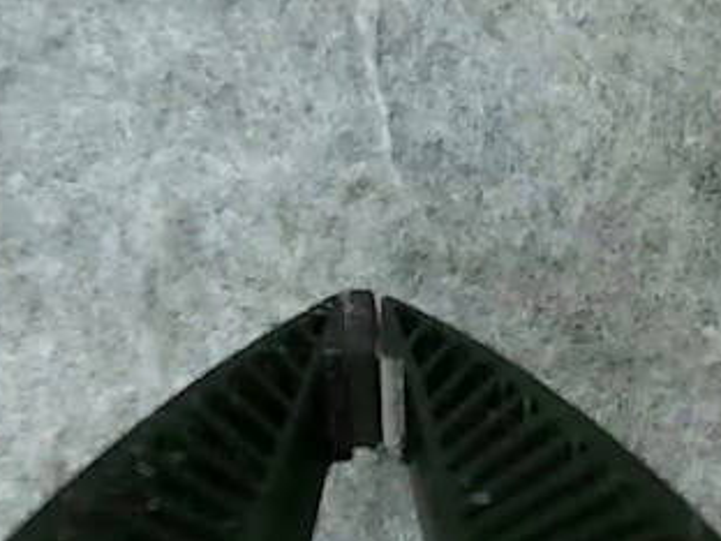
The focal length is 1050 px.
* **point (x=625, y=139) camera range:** 144 millimeters
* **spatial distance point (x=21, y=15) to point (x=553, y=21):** 71 millimeters
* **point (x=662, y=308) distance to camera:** 146 millimeters
